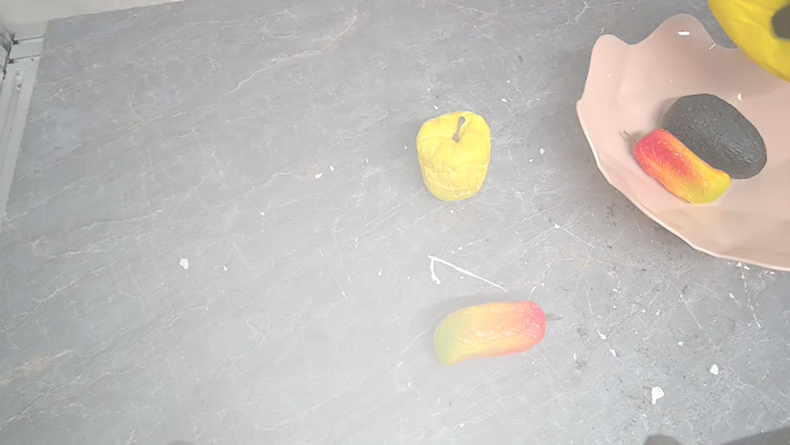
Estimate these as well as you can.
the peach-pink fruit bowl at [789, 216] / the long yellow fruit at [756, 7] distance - 181 mm
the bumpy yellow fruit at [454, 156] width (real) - 59 mm
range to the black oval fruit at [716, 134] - 395 mm
